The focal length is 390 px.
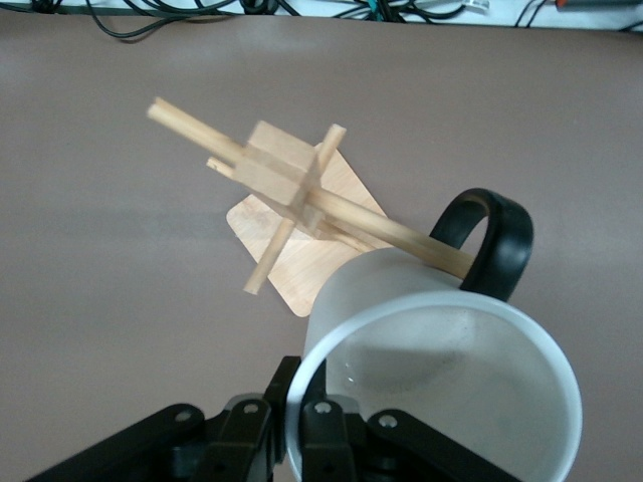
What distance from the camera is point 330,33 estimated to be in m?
0.490

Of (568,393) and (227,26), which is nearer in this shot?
(568,393)

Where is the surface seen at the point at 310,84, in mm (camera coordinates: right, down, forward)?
(-17, -203, 490)

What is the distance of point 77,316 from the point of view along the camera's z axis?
0.492 meters

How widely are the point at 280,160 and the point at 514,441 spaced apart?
0.454 ft

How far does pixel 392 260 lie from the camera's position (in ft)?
0.548

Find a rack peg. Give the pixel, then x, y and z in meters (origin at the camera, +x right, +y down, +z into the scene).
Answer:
[392, 234], at (0.028, -0.004, 0.160)

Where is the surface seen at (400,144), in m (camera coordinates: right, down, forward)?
(0.095, -0.127, 0.487)

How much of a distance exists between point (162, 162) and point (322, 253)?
0.769 feet

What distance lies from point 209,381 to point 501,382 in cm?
40.8

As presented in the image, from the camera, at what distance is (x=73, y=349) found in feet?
1.611

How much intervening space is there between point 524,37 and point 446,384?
0.483 metres

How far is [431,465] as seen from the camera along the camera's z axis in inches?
3.60

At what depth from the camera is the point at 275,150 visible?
14.8 cm

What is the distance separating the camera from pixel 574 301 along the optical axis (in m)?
0.479

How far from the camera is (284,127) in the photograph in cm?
49.0

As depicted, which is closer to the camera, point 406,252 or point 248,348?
point 406,252
